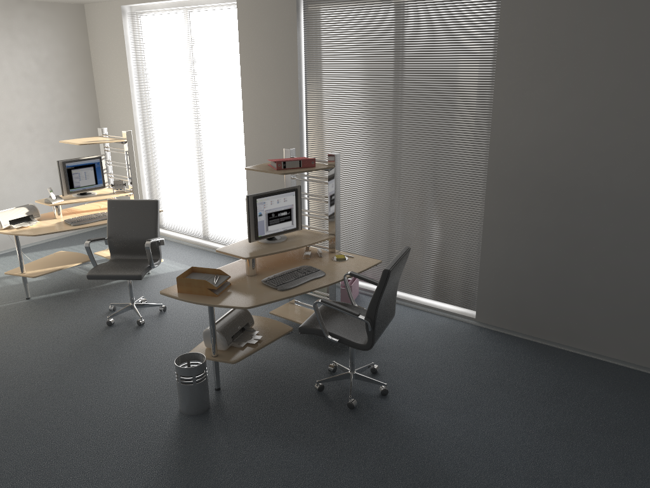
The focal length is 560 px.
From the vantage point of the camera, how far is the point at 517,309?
15.8 feet

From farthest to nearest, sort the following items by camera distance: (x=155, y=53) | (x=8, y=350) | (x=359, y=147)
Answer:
(x=155, y=53)
(x=359, y=147)
(x=8, y=350)

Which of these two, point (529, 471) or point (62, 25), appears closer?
point (529, 471)

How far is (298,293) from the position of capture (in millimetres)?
3935

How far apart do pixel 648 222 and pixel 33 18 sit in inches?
277

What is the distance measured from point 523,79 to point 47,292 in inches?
197

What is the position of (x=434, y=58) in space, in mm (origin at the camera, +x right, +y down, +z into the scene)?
(923, -1561, 4747)

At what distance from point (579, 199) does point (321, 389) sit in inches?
94.8

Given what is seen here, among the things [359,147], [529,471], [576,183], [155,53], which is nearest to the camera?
[529,471]

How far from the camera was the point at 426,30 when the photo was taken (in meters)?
4.73

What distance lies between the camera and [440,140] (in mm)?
4907

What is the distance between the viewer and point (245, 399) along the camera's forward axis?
4.00 meters

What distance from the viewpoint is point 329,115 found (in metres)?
5.55

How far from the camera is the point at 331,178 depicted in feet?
15.0

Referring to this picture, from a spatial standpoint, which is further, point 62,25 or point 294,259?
point 62,25

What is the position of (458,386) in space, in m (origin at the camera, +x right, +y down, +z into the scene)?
(0.98, 1.04, 4.12)

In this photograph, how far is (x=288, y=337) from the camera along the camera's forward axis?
16.0 ft

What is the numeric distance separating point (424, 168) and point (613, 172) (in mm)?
1560

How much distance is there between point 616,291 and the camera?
428 cm

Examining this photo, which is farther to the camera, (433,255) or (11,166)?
(11,166)

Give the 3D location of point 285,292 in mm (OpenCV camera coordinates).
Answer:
(-274, 341, 3956)

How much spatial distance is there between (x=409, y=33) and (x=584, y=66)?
1482 millimetres

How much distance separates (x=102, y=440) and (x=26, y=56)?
5.36m
